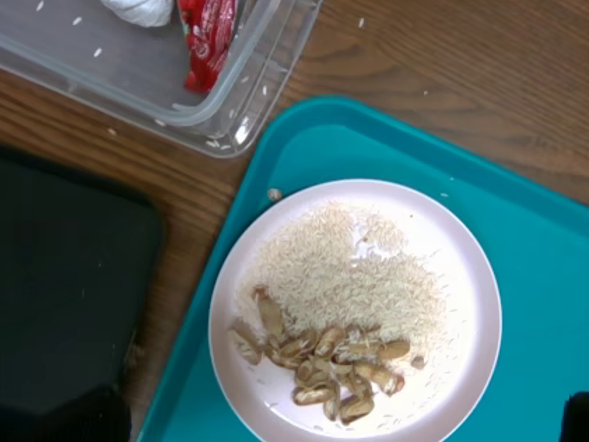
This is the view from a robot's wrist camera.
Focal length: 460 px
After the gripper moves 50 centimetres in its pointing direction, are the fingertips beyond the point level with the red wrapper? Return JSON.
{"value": true}
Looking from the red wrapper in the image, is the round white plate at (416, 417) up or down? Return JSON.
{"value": "down"}
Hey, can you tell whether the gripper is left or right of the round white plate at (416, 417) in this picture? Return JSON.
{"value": "left"}
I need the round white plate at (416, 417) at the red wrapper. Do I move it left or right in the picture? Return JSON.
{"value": "left"}
